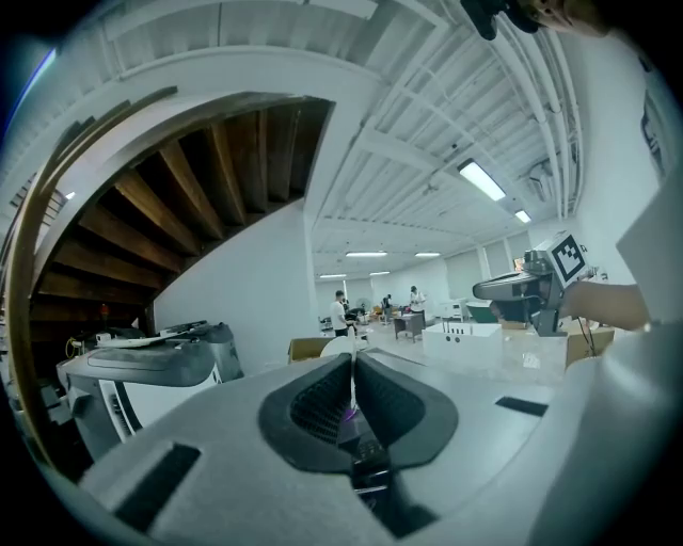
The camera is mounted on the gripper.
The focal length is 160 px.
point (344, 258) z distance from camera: 462 cm
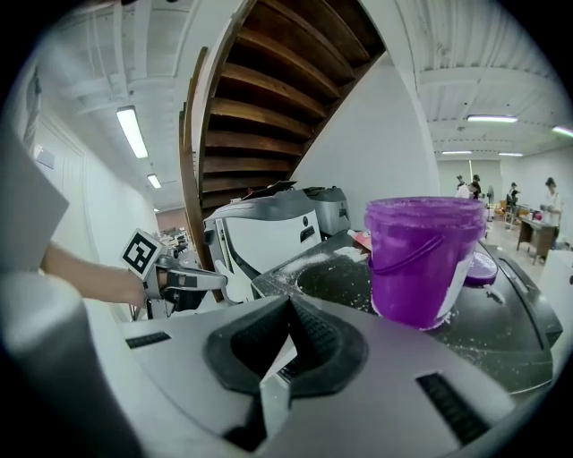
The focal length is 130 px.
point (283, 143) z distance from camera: 142 cm
